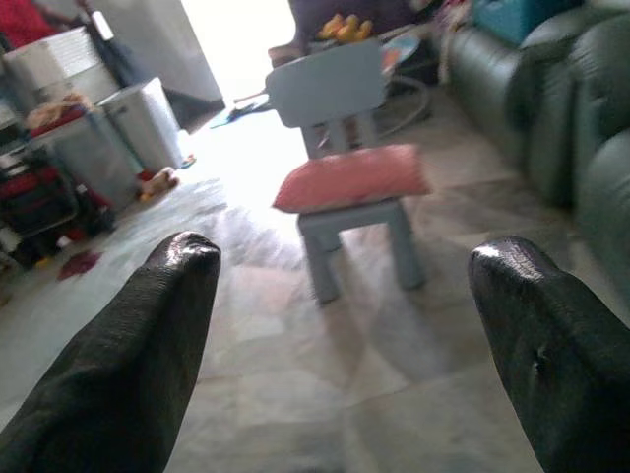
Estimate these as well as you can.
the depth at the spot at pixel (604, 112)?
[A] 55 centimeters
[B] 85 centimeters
B
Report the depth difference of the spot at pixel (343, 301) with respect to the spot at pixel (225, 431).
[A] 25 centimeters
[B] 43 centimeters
A
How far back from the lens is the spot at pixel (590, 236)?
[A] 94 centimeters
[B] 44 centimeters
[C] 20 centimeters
A
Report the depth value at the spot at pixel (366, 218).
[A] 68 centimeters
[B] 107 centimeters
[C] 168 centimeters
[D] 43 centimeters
B
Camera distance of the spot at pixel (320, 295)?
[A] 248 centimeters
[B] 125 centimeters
B
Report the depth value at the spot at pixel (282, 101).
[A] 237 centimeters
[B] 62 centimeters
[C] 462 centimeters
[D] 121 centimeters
D
